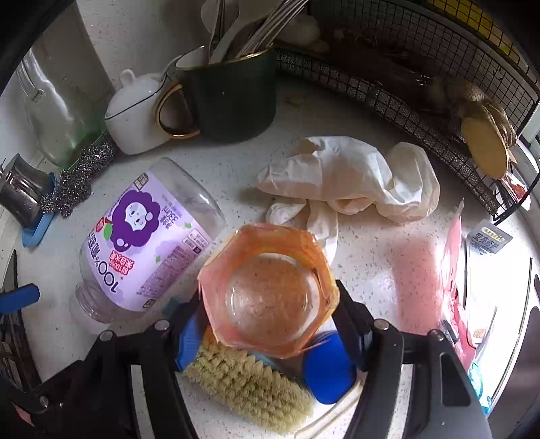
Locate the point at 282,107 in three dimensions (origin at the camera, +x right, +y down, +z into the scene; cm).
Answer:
(1.1, -12.2, 17.7)

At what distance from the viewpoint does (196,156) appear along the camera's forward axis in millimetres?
157

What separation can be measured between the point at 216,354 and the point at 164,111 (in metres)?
0.211

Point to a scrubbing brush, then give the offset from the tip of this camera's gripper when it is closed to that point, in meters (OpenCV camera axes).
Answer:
(250, 384), offset (-0.013, 0.053, -0.034)

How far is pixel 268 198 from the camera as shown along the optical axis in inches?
5.50

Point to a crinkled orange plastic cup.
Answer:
[270,297]

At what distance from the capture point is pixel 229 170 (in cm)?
14.9

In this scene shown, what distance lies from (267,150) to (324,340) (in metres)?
0.140

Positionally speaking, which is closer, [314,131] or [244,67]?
[244,67]

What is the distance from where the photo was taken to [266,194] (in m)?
0.140

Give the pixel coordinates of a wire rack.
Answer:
(421, 68)

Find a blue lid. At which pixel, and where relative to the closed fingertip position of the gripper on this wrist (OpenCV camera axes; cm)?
(327, 371), offset (3.2, 4.6, -3.3)

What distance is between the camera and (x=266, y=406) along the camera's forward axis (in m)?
0.088

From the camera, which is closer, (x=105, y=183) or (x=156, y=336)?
(x=156, y=336)

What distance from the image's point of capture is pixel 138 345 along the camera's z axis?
2.41 inches

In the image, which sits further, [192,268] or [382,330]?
[192,268]

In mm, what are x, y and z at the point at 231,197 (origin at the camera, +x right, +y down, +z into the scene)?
(-27, -23, 140)

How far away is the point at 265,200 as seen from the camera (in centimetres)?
13.9

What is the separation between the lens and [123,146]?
17.1 centimetres

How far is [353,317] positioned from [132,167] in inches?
8.34

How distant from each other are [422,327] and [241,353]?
4.65 inches

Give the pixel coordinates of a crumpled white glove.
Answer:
(353, 179)

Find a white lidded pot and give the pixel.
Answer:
(137, 111)
